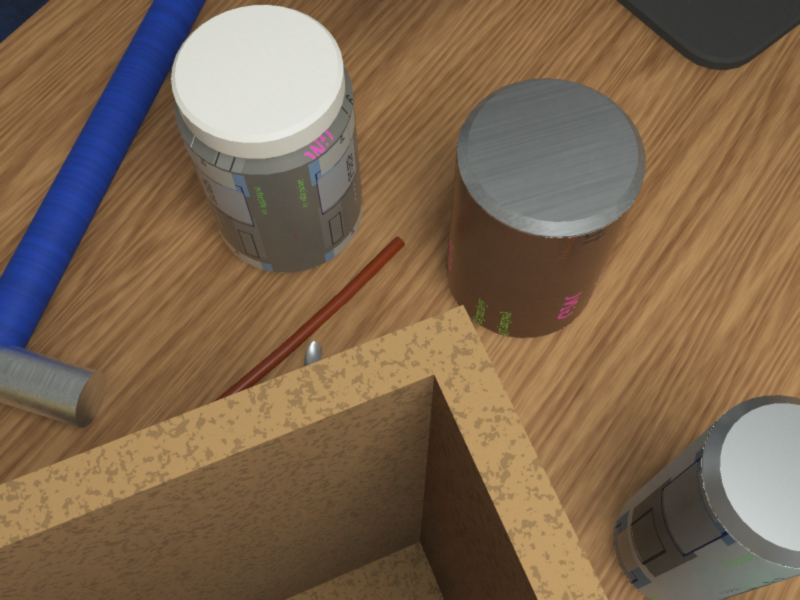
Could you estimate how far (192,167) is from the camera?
0.47 meters

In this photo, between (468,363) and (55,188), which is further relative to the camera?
(55,188)

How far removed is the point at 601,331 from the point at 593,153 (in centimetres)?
11.6

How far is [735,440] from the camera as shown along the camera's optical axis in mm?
267

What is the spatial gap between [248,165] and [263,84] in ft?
0.11

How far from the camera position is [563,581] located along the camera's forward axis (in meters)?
0.17

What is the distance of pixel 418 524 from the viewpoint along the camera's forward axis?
0.34 meters

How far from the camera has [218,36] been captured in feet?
1.17

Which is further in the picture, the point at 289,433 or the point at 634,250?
the point at 634,250

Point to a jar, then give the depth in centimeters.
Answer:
[271,135], 33.8 centimeters

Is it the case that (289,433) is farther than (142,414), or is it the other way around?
(142,414)

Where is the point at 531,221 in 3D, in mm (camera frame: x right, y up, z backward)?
(49, 29, -328)

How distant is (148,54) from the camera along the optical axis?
18.47 inches

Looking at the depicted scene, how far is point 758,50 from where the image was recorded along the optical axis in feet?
1.60

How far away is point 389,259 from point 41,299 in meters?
0.17

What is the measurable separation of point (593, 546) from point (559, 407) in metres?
0.06

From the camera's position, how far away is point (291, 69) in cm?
35.1

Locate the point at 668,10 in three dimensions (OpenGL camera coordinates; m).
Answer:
(0.153, 0.165, -0.498)
